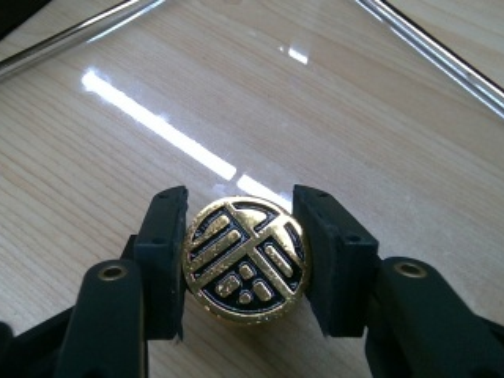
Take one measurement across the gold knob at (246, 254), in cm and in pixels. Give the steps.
Physical size ≈ 3.0 cm
Endpoints: (246, 197), (246, 323)
Size in pixels = 323 - 197 = 126 px
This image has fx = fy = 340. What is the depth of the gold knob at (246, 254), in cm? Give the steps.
Depth = focal length · physical size / size in pixels = 340 · 3.0 / 126 = 8.1 cm
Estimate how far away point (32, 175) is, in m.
0.129
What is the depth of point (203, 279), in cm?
7.9
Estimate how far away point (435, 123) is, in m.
0.135
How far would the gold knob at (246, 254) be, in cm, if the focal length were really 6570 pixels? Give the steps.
Depth = focal length · physical size / size in pixels = 6570 · 3.0 / 126 = 156.4 cm
